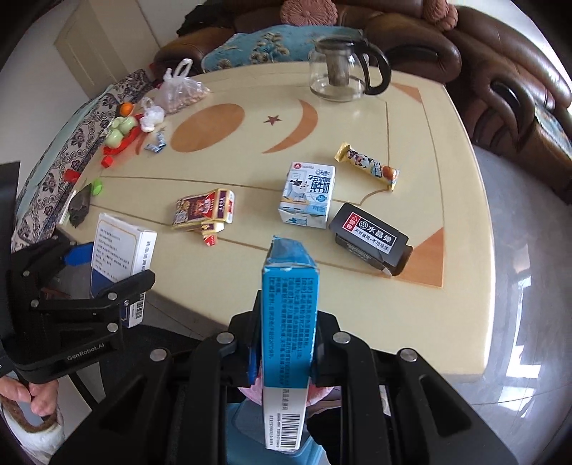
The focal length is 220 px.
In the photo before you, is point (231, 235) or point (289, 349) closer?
point (289, 349)

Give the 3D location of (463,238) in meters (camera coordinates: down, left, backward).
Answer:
(-0.005, -0.281, -0.258)

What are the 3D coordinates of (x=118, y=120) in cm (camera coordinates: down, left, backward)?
(-42.9, 58.2, -52.3)

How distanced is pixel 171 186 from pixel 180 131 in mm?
205

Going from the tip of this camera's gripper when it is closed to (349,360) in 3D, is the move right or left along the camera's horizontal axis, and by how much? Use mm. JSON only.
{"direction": "right", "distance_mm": 21}

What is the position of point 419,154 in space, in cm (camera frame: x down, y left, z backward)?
(-16.3, -25.6, -33.1)

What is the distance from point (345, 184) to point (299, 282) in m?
0.30

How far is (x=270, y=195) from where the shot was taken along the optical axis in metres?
0.34

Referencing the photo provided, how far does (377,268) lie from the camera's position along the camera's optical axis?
0.27m

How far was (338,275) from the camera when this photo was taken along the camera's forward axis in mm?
277

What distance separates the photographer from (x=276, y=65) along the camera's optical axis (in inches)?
22.37

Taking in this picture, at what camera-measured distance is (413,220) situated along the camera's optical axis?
286 millimetres

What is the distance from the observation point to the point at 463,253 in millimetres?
250

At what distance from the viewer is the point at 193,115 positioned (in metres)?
0.51

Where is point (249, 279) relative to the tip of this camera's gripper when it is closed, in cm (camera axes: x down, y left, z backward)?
(1.6, 4.7, -16.7)

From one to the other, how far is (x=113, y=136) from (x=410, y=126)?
85.0 cm

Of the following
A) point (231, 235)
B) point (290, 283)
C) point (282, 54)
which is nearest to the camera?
point (290, 283)

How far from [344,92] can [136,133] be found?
633 mm

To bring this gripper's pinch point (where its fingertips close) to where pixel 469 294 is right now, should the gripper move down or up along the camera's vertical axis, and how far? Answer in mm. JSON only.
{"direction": "down", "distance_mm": 40}

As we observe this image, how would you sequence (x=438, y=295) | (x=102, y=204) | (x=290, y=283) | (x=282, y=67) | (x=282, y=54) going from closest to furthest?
(x=290, y=283) < (x=438, y=295) < (x=102, y=204) < (x=282, y=67) < (x=282, y=54)

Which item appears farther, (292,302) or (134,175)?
(134,175)

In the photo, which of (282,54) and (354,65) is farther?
(282,54)

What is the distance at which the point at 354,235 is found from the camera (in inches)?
10.46

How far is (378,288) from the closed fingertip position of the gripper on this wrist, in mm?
180

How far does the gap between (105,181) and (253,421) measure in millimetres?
915

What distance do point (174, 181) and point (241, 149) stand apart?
154 mm

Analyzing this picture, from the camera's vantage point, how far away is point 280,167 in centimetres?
36.5
